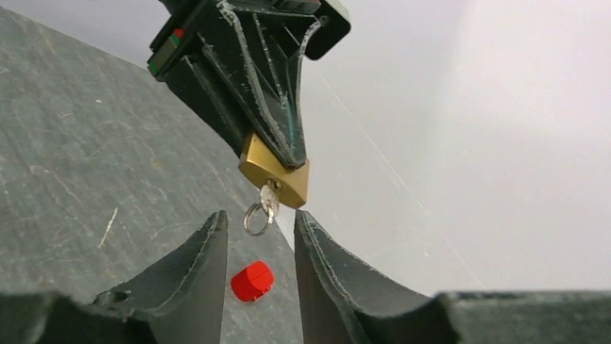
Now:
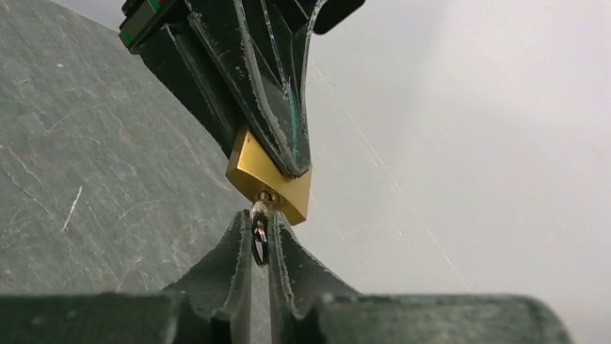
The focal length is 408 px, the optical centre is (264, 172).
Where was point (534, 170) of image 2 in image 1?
[558, 185]
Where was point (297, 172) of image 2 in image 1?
[295, 163]
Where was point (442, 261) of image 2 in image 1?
[470, 281]
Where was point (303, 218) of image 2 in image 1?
[303, 201]
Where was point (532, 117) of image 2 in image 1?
[552, 133]
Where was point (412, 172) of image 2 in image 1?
[435, 193]
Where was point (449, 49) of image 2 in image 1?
[464, 72]
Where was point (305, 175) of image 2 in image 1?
[303, 167]
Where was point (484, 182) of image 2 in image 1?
[508, 199]
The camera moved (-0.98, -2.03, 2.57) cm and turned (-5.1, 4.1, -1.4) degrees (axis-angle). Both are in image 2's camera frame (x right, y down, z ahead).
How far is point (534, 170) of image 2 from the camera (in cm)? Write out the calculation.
Same point in image 1: (558, 185)
Lens distortion: small
Without the rotation = (558, 185) rotated by (5.1, -4.1, 1.4) degrees = (516, 155)
Parallax in x = 516 - 534 = -18 px
Pixels from centre = 516 - 264 = 252 px
Depth = (focal length * move right - pixels from centre * move ahead) / parallax = (408 * (-0.98) - 252 * 2.57) / (-18) = (-399.84 - 647.64) / (-18) = -1047.48 / (-18) = 58.2 cm
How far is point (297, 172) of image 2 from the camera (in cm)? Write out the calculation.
Same point in image 1: (295, 163)
Lens distortion: small
Without the rotation = (295, 163) rotated by (5.1, -4.1, 1.4) degrees = (266, 127)
Parallax in y = 127 - 172 = -45 px
Pixels from centre = 127 - 172 = -45 px
Depth = (focal length * move down - pixels from centre * move ahead) / parallax = (408 * (-2.03) - (-45) * 2.57) / (-45) = (-828.24 - (-115.65)) / (-45) = -712.59 / (-45) = 15.8 cm
